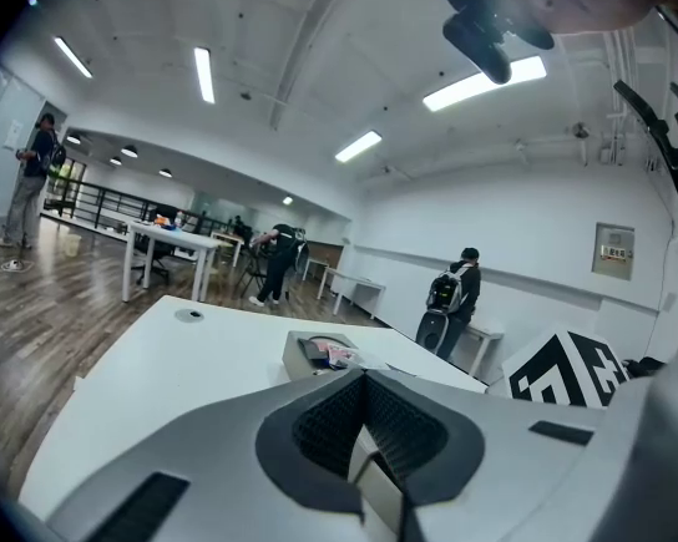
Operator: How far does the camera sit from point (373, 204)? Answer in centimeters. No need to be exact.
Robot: 453 centimeters
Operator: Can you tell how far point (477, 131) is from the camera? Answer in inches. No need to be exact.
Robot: 72 inches
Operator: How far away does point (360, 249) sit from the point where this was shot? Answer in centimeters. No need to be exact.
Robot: 472 centimeters
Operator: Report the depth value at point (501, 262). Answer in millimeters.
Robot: 1814 millimeters
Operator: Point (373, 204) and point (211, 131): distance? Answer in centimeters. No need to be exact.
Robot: 402 centimeters
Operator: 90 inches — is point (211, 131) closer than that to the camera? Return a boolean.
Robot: false
